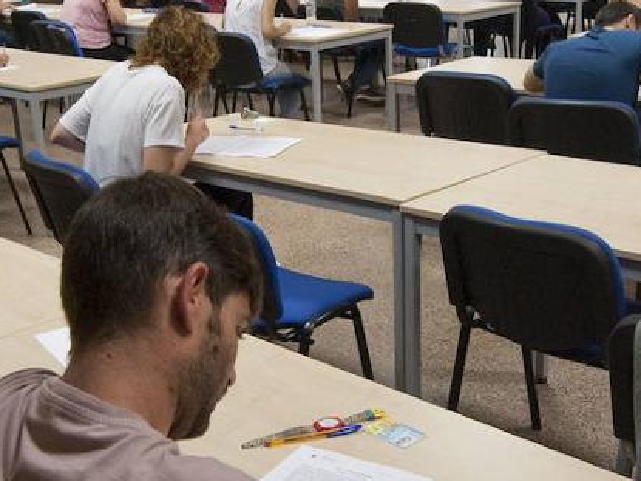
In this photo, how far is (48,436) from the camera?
0.99 m

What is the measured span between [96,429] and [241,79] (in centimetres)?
578

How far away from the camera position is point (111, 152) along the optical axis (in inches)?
131

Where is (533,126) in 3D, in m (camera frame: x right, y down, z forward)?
(0.81, -0.44, 3.94)

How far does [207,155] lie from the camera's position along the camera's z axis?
359 centimetres

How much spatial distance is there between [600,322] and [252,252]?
1489 mm

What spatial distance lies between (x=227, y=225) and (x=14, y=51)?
222 inches

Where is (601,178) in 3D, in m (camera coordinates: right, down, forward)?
(0.85, -0.19, 3.11)

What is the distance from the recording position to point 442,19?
746 cm

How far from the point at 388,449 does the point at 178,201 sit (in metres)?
0.68

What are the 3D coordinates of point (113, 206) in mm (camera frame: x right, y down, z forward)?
(-222, -37, 1121)

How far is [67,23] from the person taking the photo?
746cm

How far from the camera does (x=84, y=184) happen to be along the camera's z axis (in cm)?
293

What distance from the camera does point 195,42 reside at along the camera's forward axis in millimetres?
3378

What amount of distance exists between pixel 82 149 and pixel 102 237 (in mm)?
2505

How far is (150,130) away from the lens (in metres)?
3.27

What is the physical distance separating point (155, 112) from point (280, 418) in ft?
5.66

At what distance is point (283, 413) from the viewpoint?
1771 mm
